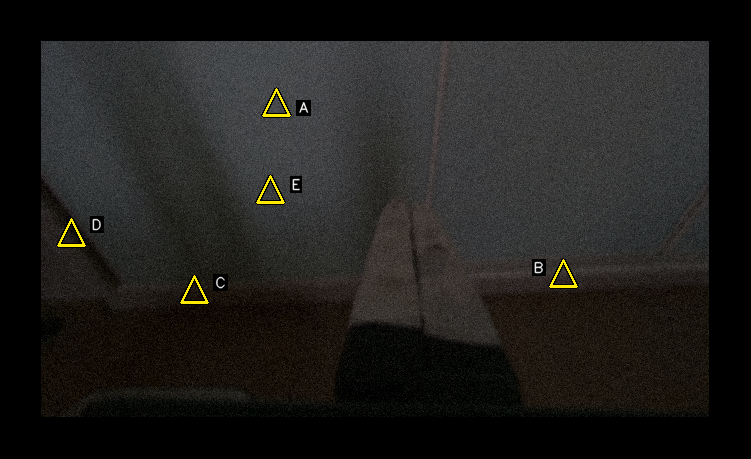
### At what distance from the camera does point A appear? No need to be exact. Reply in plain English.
The camera is 60 cm from point A.

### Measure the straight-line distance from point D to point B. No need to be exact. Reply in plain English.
About 120 cm, straight-line.

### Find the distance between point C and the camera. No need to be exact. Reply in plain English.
It's about 88 cm away.

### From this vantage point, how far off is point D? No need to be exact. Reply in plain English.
The depth is 77 cm.

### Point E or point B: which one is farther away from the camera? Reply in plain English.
Point B, I'd say.

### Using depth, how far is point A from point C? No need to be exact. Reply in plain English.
56 cm or so.

